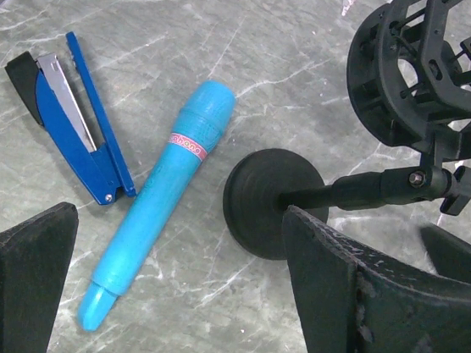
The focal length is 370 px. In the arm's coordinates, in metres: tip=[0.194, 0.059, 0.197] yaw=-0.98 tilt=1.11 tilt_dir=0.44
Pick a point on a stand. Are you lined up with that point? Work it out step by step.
Stand: at (407, 113)
Going straight down, the gripper lands at: (132, 226)
Error right in the picture ≈ 0.115 m
Error up in the picture ≈ 0.051 m
Picture right, in the arm's axes = (cos(yaw), sin(yaw)) = (cos(-0.98), sin(-0.98)) = (0.557, -0.830)
Picture up, in the arm's axes = (-sin(yaw), cos(yaw)) = (0.830, 0.557)
Move = error right × picture right + error up × picture up = 0.115 × (0.557, -0.830) + 0.051 × (0.830, 0.557) = (0.106, -0.067) m
New position = tip + move = (0.194, 0.059) + (0.106, -0.067) = (0.300, -0.008) m
Distance to move = √(0.106² + (-0.067)²) = 0.125 m
Lined up (within 0.02 m)? 0.125 ≥ 0.02, so no
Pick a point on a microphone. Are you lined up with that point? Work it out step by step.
Microphone: at (206, 113)
Going straight down, the gripper lands at: (132, 226)
Error right in the picture ≈ 0.058 m
Error up in the picture ≈ 0.097 m
Picture right, in the arm's axes = (cos(yaw), sin(yaw)) = (cos(-0.98), sin(-0.98)) = (0.557, -0.830)
Picture up, in the arm's axes = (-sin(yaw), cos(yaw)) = (0.830, 0.557)
Move = error right × picture right + error up × picture up = 0.058 × (0.557, -0.830) + 0.097 × (0.830, 0.557) = (0.113, 0.006) m
New position = tip + move = (0.194, 0.059) + (0.113, 0.006) = (0.307, 0.065) m
Distance to move = √(0.113² + 0.006²) = 0.113 m
Lined up (within 0.02 m)? 0.113 ≥ 0.02, so no
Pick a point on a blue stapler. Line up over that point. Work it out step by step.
Blue stapler: at (36, 75)
Going straight down, the gripper lands at: (132, 226)
Error right in the picture ≈ -0.085 m
Error up in the picture ≈ 0.122 m
Picture right, in the arm's axes = (cos(yaw), sin(yaw)) = (cos(-0.98), sin(-0.98)) = (0.557, -0.830)
Picture up, in the arm's axes = (-sin(yaw), cos(yaw)) = (0.830, 0.557)
Move = error right × picture right + error up × picture up = -0.085 × (0.557, -0.830) + 0.122 × (0.830, 0.557) = (0.054, 0.139) m
New position = tip + move = (0.194, 0.059) + (0.054, 0.139) = (0.248, 0.198) m
Distance to move = √(0.054² + 0.139²) = 0.149 m
Lined up already (within 0.02 m)? 0.149 ≥ 0.02, so no
